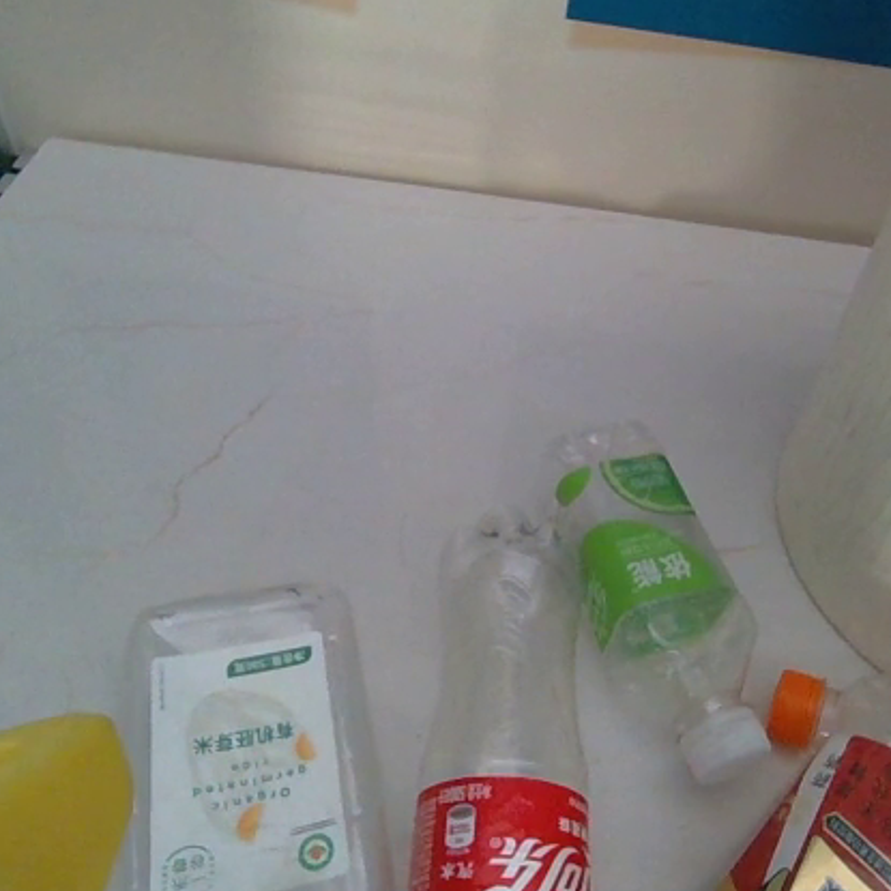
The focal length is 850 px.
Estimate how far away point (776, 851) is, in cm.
27.8
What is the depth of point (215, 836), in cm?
26.8
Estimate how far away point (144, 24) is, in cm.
52.7
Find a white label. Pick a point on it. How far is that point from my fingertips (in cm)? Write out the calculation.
Where the fingertips would meet: pixel (547, 755), depth: about 9.4 cm
White label: pixel (247, 816), depth: about 27.2 cm
Ahead = object depth - fingertip depth = 27.2 - 9.4 = 17.8 cm
Right of the fingertips: about -9.4 cm
Down from the fingertips: about 8.7 cm
Total distance = sqrt(ahead^2 + right^2 + down^2) = sqrt(17.8^2 + (-9.4)^2 + 8.7^2) = 21.9 cm
